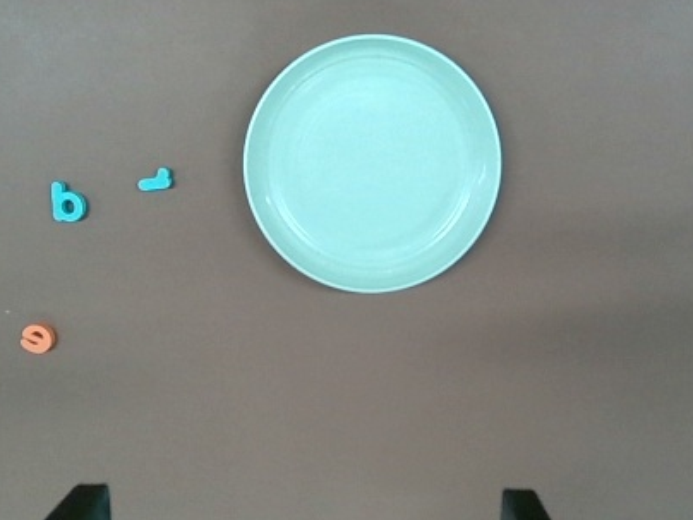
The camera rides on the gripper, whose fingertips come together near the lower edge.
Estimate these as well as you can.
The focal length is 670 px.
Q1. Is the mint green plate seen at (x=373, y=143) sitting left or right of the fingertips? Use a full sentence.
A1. To bring the tool in line with the mint green plate seen at (x=373, y=143), nudge it right.

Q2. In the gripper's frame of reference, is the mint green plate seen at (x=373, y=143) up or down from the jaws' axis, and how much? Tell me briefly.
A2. Move the gripper 4.4 in up.

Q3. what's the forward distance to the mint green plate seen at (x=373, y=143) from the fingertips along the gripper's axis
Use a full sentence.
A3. The forward distance from the fingertips along the gripper's pointing direction to the mint green plate seen at (x=373, y=143) is 14.9 in.

